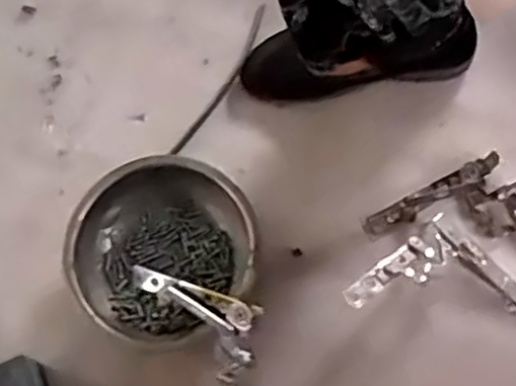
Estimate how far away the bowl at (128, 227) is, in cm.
71.2
